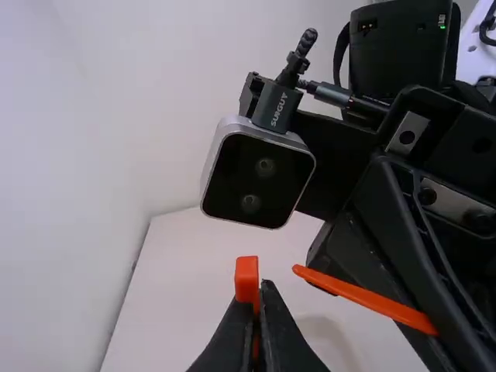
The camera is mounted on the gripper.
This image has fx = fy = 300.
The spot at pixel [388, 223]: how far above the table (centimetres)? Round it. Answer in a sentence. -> Its height is 37 cm.
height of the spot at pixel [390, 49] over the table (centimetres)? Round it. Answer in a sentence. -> Its height is 41 cm.
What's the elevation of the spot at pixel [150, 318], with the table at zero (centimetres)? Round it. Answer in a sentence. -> It's 0 cm up.
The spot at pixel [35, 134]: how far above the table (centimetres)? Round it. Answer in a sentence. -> It's 37 cm up.
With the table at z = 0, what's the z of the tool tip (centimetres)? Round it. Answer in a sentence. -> I'd estimate 36 cm.
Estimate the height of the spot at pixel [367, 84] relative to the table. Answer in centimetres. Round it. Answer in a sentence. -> It's 39 cm up.
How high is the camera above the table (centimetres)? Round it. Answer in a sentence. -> The camera is at 43 cm.
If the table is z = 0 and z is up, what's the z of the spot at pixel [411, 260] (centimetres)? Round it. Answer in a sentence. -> Its height is 36 cm.
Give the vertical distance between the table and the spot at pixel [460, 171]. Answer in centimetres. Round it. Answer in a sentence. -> It's 37 cm up.
